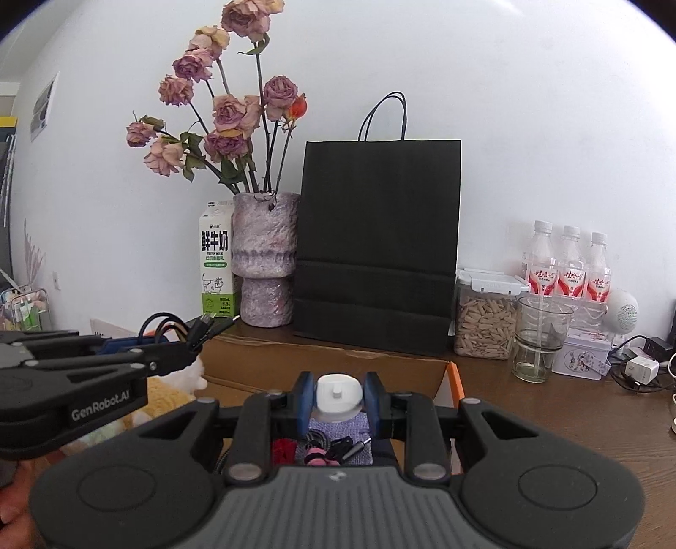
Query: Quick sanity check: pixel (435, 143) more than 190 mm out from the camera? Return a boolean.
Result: True
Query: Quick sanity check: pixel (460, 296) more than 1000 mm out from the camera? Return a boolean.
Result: False
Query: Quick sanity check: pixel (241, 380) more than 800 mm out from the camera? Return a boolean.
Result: False
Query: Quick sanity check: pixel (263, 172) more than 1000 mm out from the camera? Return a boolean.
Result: False
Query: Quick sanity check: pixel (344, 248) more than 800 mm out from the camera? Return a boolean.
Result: False
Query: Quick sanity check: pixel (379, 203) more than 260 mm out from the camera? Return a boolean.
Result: True
